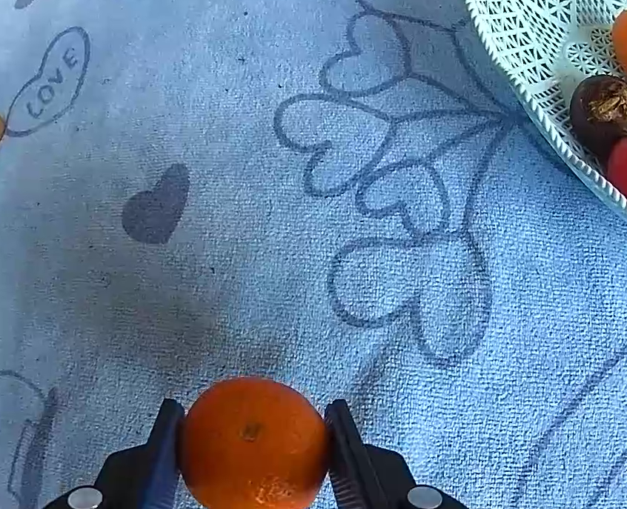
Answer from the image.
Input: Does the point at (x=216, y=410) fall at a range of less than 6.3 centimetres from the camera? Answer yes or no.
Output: No
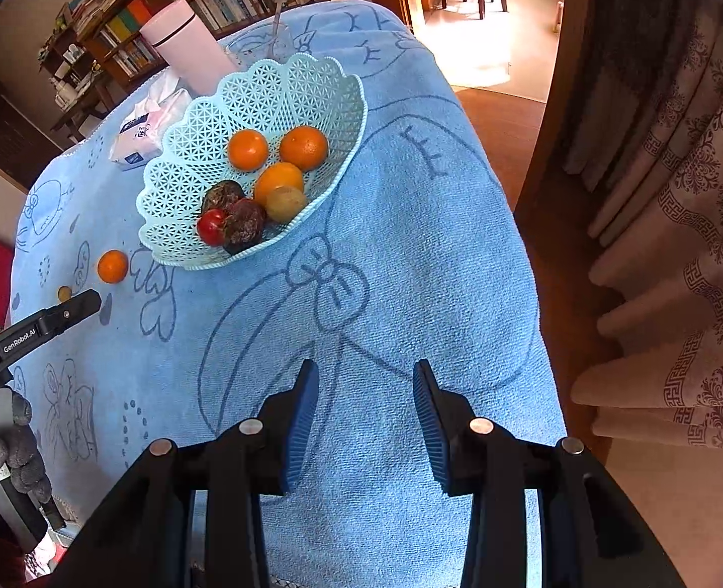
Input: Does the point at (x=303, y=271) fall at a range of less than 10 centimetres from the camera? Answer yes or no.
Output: No
